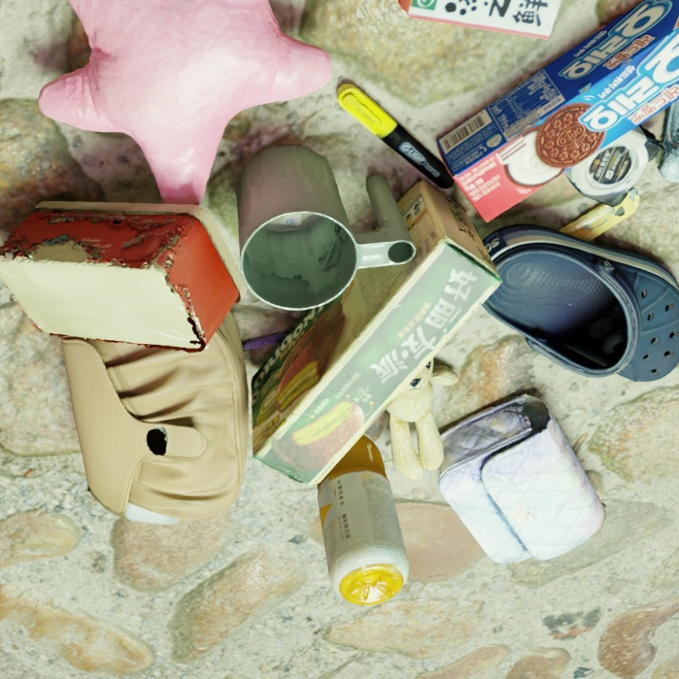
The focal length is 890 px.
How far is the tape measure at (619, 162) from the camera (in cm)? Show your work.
Edges: (578, 192), (659, 141)
Actual span ≈ 7.5 cm
Span in the image = √((659 − 578)² + (192 − 141)²) = 96 px
Depth = focal length × actual span ÷ span in the image = 890 × 7.5 ÷ 96 = 69.5 cm
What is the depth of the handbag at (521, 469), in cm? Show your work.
Edges: (475, 413), (554, 557)
Actual span ≈ 16.9 cm
Span in the image = √((554 − 475)² + (557 − 413)²) = 164 px
Depth = focal length × actual span ÷ span in the image = 890 × 16.9 ÷ 164 = 91.7 cm
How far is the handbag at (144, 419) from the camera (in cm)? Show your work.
Edges: (64, 339), (225, 510)
Actual span ≈ 19.8 cm
Span in the image = √((225 − 64)² + (510 − 339)²) = 235 px
Depth = focal length × actual span ÷ span in the image = 890 × 19.8 ÷ 235 = 75.0 cm
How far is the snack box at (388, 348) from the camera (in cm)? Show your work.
Edges: (467, 215), (260, 462)
Actual span ≈ 25.8 cm
Span in the image = √((467 − 260)² + (462 − 215)²) = 322 px
Depth = focal length × actual span ÷ span in the image = 890 × 25.8 ÷ 322 = 71.3 cm
